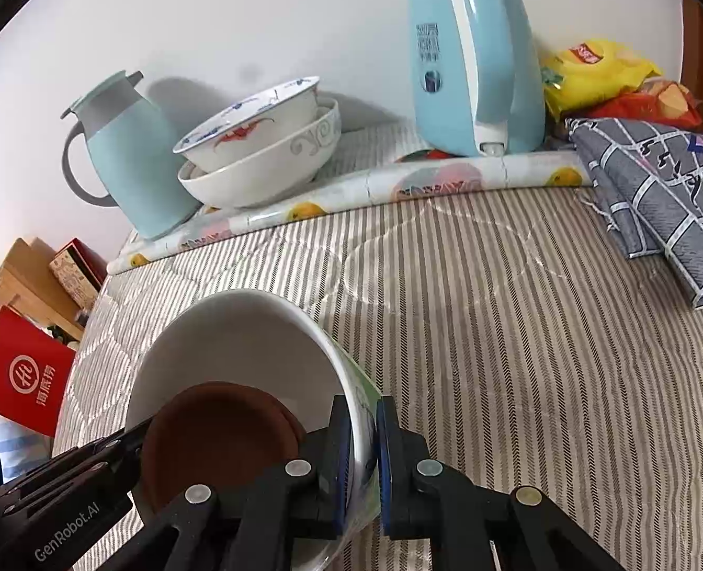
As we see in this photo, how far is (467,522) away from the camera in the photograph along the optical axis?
5.1 centimetres

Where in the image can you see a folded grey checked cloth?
[681, 202]

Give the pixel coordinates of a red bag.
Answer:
[22, 380]

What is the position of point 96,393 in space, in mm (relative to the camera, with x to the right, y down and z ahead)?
(-294, 111, 266)

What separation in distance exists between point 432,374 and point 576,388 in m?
0.093

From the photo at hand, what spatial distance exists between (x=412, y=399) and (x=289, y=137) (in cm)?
23.3

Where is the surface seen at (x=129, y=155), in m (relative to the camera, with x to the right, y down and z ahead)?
(-0.274, -0.171, 0.306)

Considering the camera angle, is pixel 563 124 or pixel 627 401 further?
pixel 563 124

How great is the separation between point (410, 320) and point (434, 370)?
40mm

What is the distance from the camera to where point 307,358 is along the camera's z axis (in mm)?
135

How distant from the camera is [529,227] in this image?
0.234m

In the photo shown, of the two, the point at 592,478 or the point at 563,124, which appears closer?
the point at 592,478

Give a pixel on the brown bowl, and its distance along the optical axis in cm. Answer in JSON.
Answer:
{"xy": [221, 437], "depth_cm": 11.6}

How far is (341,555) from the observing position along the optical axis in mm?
131

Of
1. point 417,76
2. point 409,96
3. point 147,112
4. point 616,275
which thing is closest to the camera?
point 616,275

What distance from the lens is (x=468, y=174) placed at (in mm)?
255

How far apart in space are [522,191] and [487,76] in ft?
0.387

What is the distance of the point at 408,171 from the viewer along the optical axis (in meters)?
0.271

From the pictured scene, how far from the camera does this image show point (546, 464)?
0.436 feet

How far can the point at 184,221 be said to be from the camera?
1.296ft
